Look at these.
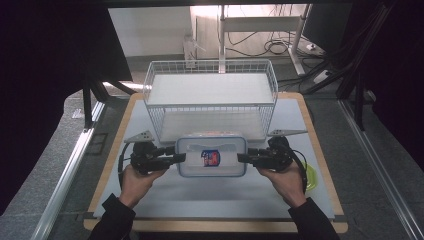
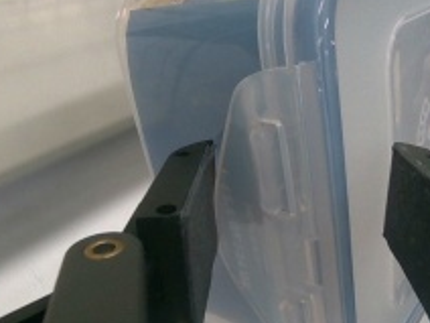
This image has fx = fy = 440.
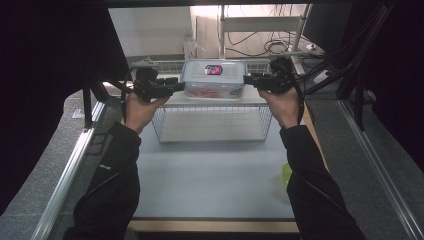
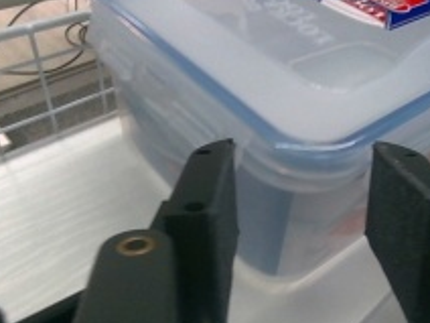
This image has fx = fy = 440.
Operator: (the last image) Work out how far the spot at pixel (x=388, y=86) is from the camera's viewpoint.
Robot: 15.2 cm.
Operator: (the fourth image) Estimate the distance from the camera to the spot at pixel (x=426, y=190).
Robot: 7.8 cm.
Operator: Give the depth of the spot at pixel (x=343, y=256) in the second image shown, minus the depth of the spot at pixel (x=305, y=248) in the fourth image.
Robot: -2.1 cm.
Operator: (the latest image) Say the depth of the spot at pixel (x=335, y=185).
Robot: 11.2 cm.
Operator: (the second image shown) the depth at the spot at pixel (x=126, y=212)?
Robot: 26.2 cm.
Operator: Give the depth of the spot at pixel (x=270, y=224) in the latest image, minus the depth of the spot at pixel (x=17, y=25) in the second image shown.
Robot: -19.2 cm.
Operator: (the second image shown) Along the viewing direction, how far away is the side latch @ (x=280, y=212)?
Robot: 12.3 cm.
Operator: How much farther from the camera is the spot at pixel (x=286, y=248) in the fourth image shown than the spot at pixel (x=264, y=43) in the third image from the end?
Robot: 2.9 cm.
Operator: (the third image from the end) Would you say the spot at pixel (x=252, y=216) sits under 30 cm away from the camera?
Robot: Yes.
